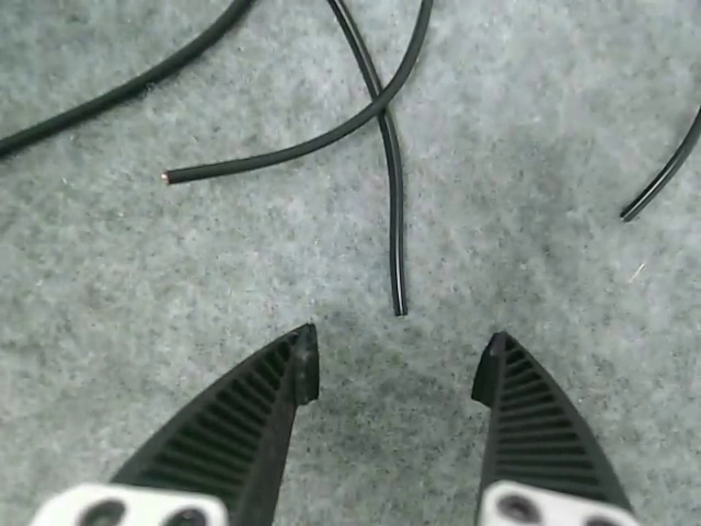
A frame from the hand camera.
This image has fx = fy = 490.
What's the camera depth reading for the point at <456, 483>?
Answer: Maybe 14.5 cm.
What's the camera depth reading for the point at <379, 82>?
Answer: Maybe 14.5 cm.
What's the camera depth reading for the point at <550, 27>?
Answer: Maybe 16.0 cm.
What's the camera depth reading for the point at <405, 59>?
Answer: Maybe 14.1 cm.
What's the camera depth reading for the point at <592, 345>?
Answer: Maybe 15.7 cm.
